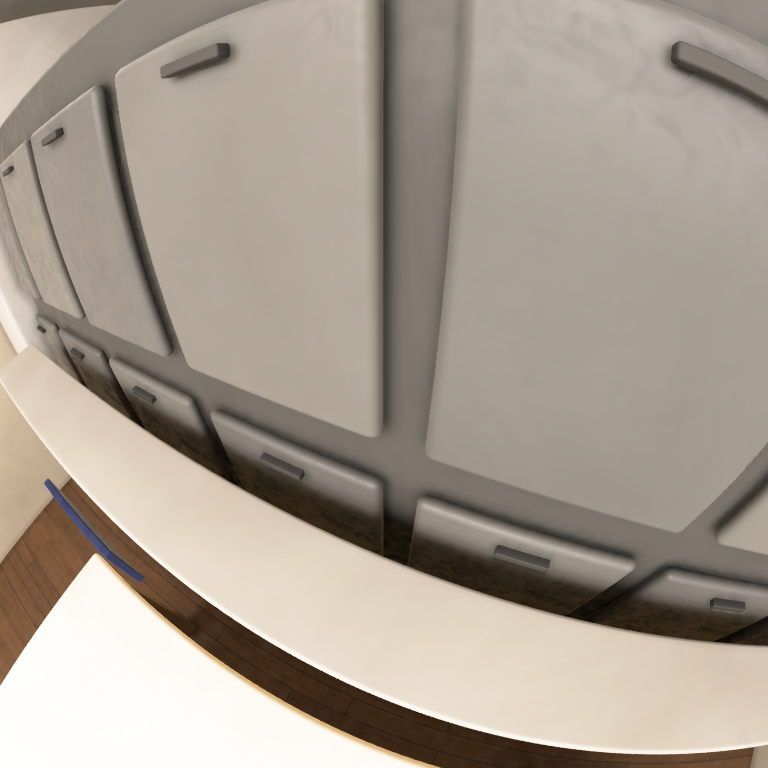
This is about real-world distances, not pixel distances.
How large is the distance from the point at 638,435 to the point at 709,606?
0.505 m

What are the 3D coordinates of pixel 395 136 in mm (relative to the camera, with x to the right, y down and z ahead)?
(9, -201, 259)

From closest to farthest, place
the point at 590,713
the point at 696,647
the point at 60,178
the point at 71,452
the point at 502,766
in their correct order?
the point at 590,713 → the point at 696,647 → the point at 60,178 → the point at 71,452 → the point at 502,766

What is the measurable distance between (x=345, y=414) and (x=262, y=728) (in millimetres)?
796

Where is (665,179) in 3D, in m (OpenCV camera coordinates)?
(0.183, -0.133, 0.169)

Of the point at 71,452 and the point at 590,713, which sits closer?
the point at 590,713

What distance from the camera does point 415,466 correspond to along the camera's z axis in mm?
527

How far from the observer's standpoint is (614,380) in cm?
27.8

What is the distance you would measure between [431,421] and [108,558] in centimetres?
60.4

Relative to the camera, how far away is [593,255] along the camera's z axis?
22.7 cm

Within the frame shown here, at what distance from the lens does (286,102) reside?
0.791ft

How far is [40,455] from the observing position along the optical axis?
159.6 centimetres

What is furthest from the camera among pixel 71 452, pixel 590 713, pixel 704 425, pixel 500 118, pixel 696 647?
pixel 71 452

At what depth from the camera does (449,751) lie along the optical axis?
3.114ft

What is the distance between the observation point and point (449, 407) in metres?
0.383

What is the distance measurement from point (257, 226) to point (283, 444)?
1.265 feet

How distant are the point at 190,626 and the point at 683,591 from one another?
69.42 inches

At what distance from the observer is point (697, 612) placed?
42.9 cm

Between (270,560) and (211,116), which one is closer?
(211,116)

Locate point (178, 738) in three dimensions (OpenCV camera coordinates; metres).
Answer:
(-0.493, 0.850, 0.506)

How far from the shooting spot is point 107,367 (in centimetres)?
86.3

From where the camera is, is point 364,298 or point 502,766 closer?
point 364,298

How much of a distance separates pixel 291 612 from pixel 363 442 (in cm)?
26.6
